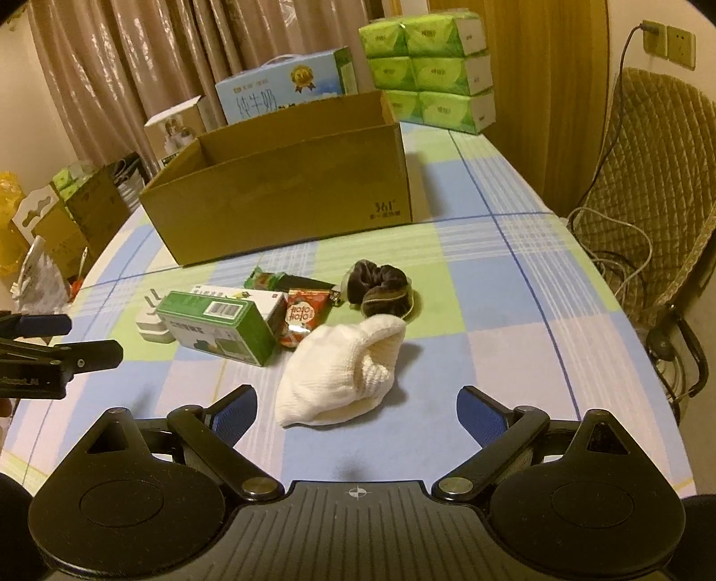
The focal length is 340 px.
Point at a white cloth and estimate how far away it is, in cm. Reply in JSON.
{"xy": [339, 374], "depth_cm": 21.2}
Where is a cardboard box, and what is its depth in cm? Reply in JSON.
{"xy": [319, 168], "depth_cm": 33.6}
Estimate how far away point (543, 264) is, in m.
0.311
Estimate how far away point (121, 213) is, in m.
1.221
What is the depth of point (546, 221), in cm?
35.7
